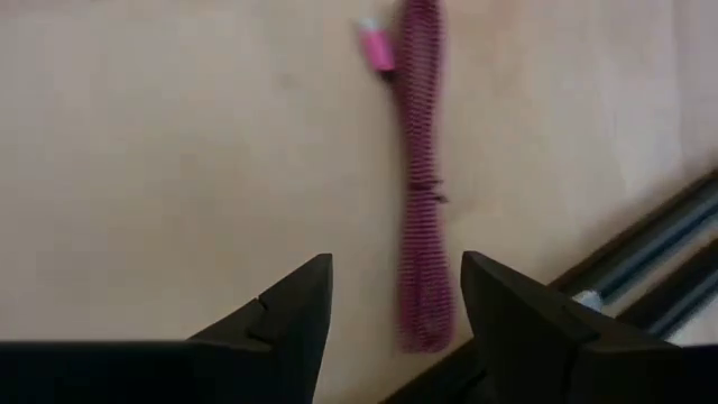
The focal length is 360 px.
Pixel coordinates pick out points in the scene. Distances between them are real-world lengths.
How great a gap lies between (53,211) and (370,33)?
147 millimetres

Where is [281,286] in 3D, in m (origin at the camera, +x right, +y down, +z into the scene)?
(-0.017, 0.018, 0.078)

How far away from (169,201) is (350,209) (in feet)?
0.25

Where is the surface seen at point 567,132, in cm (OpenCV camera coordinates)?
(13.1, -4.5, 22.9)

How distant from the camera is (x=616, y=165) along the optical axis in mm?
252

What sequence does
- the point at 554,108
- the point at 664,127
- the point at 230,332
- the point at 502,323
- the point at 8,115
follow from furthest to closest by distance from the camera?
the point at 664,127 > the point at 554,108 > the point at 8,115 > the point at 502,323 > the point at 230,332

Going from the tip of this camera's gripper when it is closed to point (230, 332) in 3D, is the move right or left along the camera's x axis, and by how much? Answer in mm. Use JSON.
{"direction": "left", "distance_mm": 32}

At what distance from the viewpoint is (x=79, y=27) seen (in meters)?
0.13

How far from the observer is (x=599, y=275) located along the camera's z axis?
0.24m

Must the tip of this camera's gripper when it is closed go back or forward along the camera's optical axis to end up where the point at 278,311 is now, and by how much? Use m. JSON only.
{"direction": "back", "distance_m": 0.042}

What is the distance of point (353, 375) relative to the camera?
0.18 meters

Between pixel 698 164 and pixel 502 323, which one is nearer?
pixel 502 323

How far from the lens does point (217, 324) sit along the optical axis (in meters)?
0.06

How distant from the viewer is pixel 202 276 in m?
0.15

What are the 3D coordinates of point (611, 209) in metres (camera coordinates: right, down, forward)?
(0.178, 0.004, 0.255)

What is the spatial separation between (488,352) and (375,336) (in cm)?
10.7

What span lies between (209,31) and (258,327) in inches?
5.03

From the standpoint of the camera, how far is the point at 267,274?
0.530ft

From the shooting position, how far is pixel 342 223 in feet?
0.57

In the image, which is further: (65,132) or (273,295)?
(65,132)

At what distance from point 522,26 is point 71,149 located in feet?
0.74

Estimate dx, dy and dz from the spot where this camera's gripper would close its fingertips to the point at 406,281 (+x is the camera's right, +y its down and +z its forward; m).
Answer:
(0.013, 0.021, 0.078)

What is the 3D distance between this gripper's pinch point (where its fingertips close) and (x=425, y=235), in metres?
0.08

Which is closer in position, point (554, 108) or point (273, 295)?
point (273, 295)

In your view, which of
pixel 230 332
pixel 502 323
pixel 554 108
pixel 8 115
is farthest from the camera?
pixel 554 108

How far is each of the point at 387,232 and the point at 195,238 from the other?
0.291ft

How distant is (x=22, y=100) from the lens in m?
0.12
